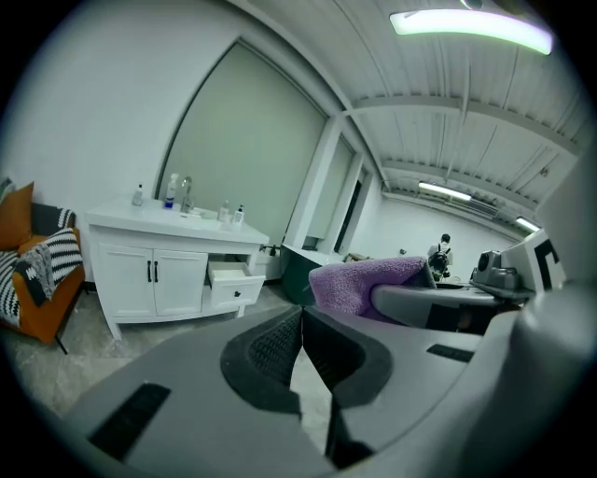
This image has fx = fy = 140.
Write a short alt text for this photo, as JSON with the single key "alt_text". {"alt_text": "Fisheye view from a gripper in a white-walled room, with a white vanity cabinet, orange seating and a purple fuzzy item nearby."}
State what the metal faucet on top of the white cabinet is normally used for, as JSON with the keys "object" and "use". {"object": "faucet", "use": "dispensing water for washing"}
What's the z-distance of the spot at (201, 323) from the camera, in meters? Around 0.87 m.
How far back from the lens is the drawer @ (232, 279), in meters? Around 0.64 m.
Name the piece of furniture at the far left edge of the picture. An orange sofa or armchair
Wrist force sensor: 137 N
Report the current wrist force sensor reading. 137 N
